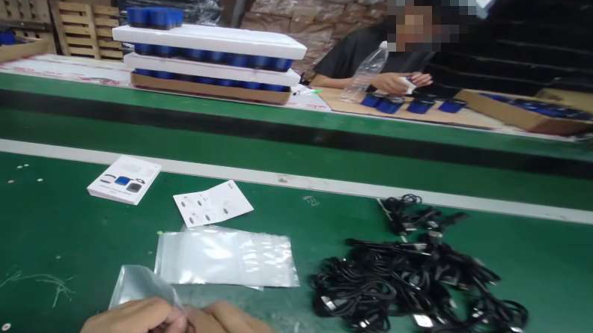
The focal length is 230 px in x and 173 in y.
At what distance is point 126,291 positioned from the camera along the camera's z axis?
19.7cm

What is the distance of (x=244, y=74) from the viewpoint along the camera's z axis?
0.691 m

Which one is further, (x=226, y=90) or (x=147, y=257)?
(x=226, y=90)

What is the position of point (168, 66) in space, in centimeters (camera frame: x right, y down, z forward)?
(-35.5, -39.2, 60.4)

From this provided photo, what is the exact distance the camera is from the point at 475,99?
1.288m

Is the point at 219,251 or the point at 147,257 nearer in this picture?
the point at 147,257

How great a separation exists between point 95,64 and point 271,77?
0.689 meters

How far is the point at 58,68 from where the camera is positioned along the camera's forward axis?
56.2 cm

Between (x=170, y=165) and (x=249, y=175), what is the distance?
0.465ft

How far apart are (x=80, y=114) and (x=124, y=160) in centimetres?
33.0

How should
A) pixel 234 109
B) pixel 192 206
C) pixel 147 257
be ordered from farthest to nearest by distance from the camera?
1. pixel 234 109
2. pixel 192 206
3. pixel 147 257

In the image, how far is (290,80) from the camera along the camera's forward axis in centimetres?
76.4

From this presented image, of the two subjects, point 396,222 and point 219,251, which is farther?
point 396,222

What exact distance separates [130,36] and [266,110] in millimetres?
456

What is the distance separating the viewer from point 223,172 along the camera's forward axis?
400 mm

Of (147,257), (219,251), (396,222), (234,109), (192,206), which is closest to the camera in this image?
(147,257)

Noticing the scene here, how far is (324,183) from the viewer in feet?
1.580

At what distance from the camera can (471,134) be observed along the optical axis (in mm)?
958

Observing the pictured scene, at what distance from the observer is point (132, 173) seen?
304 millimetres

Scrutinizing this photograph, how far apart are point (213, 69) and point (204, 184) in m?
0.523

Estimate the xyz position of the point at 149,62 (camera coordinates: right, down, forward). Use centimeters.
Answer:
(-41.1, -41.2, 58.6)

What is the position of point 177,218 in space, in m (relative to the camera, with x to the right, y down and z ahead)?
(-0.156, 0.097, 0.291)

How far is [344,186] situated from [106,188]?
0.405 metres
